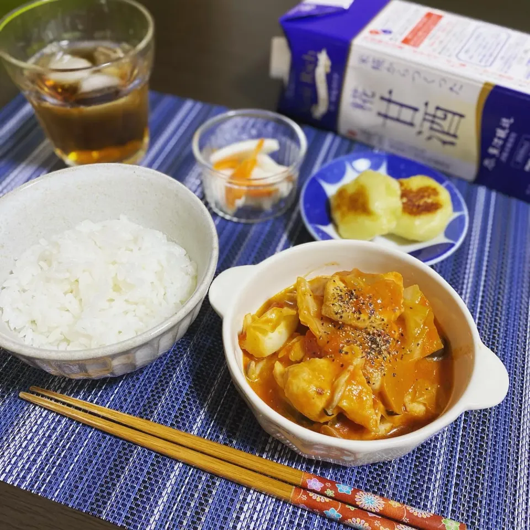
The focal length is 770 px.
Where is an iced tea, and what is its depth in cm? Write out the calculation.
Position in the image: (91, 100)
Edge pixels: (51, 44), (135, 161)
Size in the image = sqrt((135 - 51)^2 + (161 - 44)^2) = 144 px
Real size ≈ 8.6 cm
Depth = focal length * real size / size in the image = 770 * 8.6 / 144 = 46.0 cm
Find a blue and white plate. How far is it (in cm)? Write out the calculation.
Position in the image: (394, 169)
Edge pixels: (306, 181), (467, 227)
Size in the image = sqrt((467 - 306)^2 + (227 - 181)^2) = 167 px
Real size ≈ 10.1 cm
Depth = focal length * real size / size in the image = 770 * 10.1 / 167 = 46.6 cm
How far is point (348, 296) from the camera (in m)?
0.364
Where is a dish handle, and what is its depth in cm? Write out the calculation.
Position in the image: (487, 381)
Edge pixels: (483, 408), (491, 350)
Size in the image = sqrt((491 - 483)^2 + (408 - 350)^2) = 59 px
Real size ≈ 2.6 cm
Depth = focal length * real size / size in the image = 770 * 2.6 / 59 = 33.9 cm
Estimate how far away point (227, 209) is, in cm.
46.7
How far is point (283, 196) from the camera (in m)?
0.469
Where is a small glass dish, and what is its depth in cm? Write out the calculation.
Position in the image: (260, 188)
Edge pixels: (247, 110), (253, 221)
Size in the image = sqrt((253 - 247)^2 + (221 - 110)^2) = 111 px
Real size ≈ 6.9 cm
Depth = focal length * real size / size in the image = 770 * 6.9 / 111 = 47.9 cm
